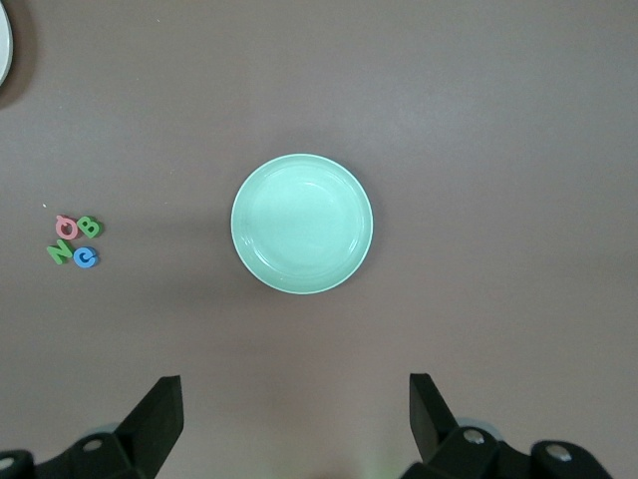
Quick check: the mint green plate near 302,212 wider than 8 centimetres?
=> Yes.
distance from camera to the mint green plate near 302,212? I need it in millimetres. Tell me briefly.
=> From the lens, the mint green plate near 302,212 is about 557 millimetres away.
